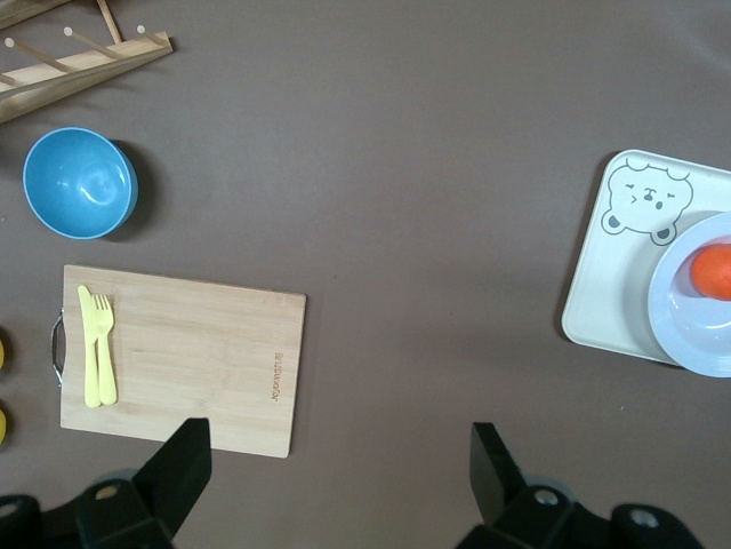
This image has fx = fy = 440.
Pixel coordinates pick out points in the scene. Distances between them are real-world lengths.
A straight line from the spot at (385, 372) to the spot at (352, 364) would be 1.9 in long.
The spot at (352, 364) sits 24.6 in from the camera.
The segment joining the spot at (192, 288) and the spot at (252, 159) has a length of 7.6 in.
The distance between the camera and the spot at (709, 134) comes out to 22.7 in.
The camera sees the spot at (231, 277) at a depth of 23.9 in.
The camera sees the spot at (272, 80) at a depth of 22.5 in.
